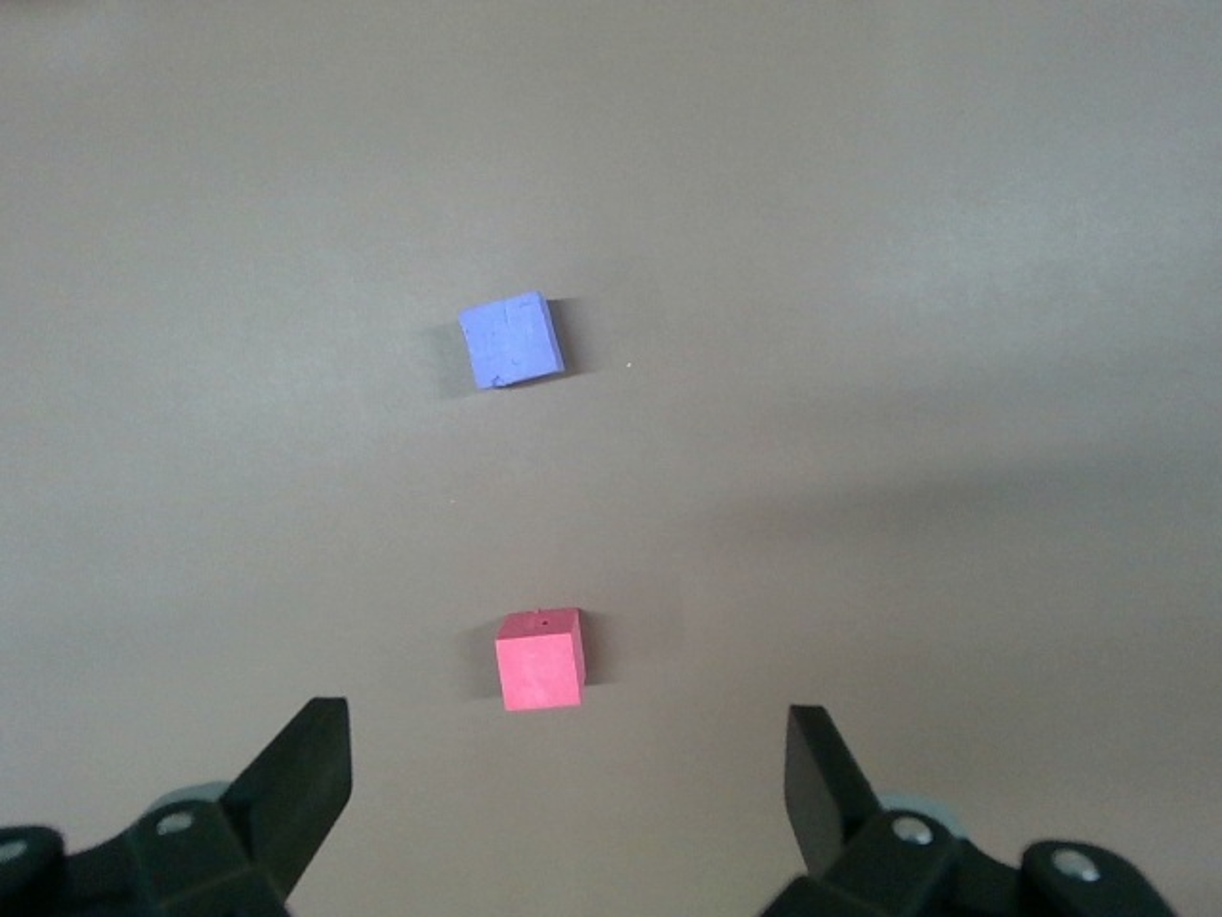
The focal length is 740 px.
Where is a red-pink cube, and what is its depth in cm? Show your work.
Location: (543, 663)
Edge pixels: (537, 610), (543, 709)
Apparent size = sqrt((543 - 537)^2 + (709 - 610)^2) = 99 px
Physical size ≈ 8.0 cm
Depth = focal length * physical size / apparent size = 740 * 8.0 / 99 = 59.8 cm
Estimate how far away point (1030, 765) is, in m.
0.64
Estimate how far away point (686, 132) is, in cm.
57.4
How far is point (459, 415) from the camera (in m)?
0.61
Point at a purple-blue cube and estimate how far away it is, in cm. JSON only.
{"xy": [514, 342], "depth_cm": 54.5}
